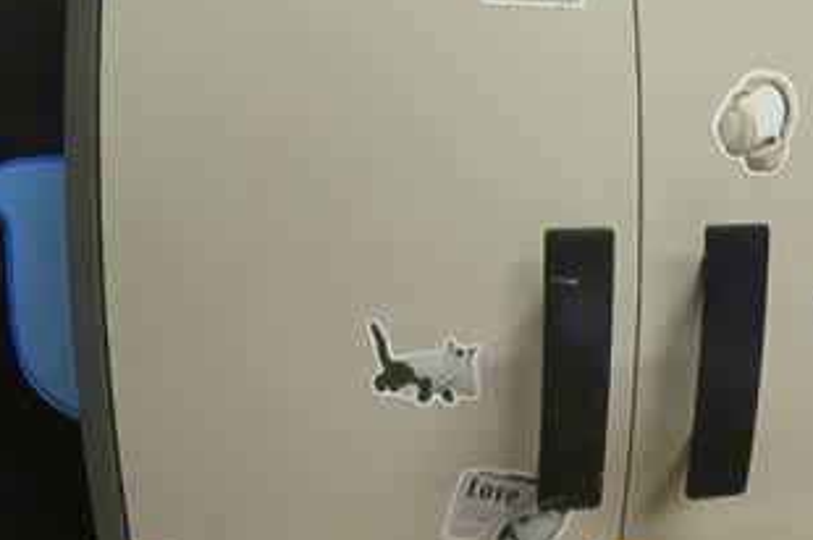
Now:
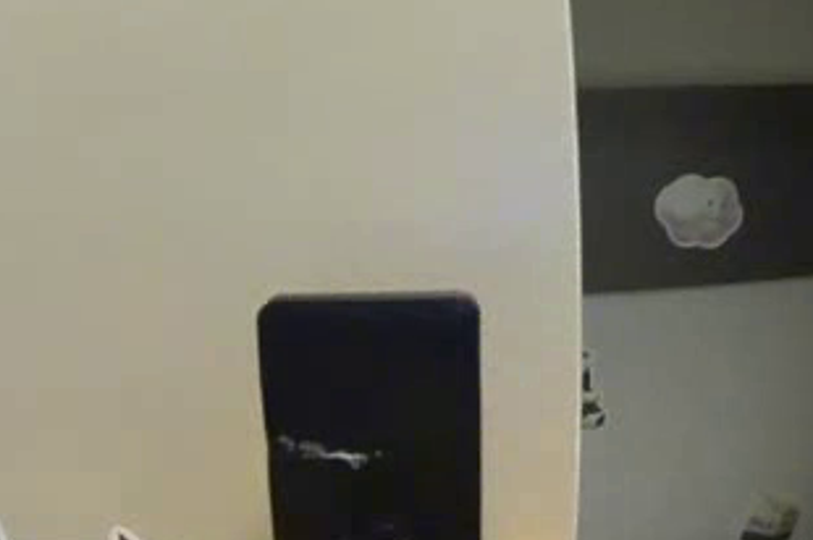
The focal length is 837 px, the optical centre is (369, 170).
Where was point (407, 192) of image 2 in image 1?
[577, 192]
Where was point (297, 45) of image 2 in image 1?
[537, 135]
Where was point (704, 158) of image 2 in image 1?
hidden
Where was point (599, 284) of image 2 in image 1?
hidden
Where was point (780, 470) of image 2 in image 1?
hidden
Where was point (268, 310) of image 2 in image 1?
[547, 232]
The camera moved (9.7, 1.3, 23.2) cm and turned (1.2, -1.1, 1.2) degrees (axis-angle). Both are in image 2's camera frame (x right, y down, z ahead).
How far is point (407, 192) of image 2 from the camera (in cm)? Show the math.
Same point in image 1: (577, 192)
Lens distortion: small
With the camera's turn undone = (577, 192) rotated by (-1.2, 1.1, -1.2) degrees = (595, 205)
Shift in x = 595 - 407 = 188 px
Pixels from centre = 595 - 369 = 226 px
Depth = (focal length * move right - pixels from centre * move ahead) / shift = (837 * 9.7 - 226 * 23.2) / 188 = (8118.9 - 5243.2) / 188 = 2875.7 / 188 = 15.3 cm
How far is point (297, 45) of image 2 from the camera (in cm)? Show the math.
Same point in image 1: (537, 135)
Lens distortion: too large to triangulate
Estimated depth ~ 14.8 cm
